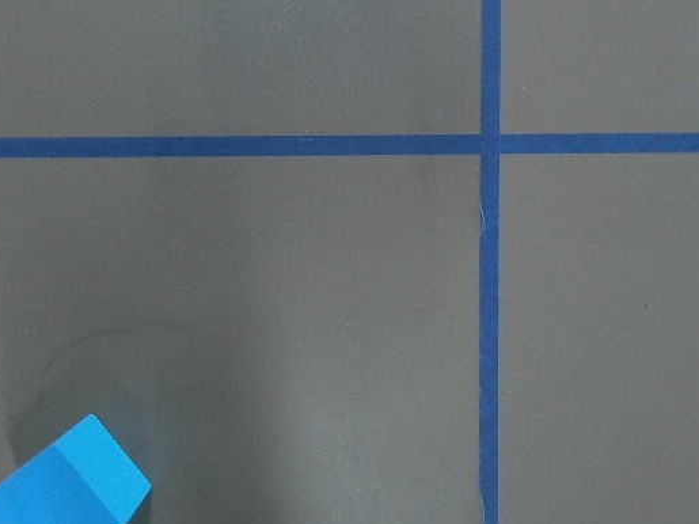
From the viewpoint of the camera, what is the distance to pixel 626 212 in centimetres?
33.2

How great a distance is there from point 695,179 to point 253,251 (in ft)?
0.766

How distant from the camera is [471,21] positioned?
1.060 ft

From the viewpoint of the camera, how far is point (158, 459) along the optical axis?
1.056 ft

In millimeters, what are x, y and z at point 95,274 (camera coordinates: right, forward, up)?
(-130, 316, -7)

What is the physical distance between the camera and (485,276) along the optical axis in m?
0.329

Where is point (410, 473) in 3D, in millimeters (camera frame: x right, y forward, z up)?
(32, 330, -111)

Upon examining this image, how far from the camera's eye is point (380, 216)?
324 millimetres

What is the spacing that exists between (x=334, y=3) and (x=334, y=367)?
186mm

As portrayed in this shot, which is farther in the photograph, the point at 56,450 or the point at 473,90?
the point at 473,90

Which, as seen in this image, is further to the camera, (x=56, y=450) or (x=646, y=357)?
(x=646, y=357)

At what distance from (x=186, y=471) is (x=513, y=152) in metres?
0.237

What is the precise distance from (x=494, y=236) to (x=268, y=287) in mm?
120

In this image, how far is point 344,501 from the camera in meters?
0.329

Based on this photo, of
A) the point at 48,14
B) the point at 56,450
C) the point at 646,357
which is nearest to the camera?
the point at 56,450

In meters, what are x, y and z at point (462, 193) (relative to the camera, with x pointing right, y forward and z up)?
(0.058, 0.326, 0.035)

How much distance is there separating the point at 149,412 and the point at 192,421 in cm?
2.2

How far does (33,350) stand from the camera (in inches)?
12.43

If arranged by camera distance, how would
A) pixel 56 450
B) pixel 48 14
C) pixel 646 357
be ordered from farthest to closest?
pixel 646 357
pixel 48 14
pixel 56 450

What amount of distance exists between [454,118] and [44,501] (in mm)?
265

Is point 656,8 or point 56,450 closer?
point 56,450

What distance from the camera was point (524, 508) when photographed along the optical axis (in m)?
0.335

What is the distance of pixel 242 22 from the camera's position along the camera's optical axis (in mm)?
316
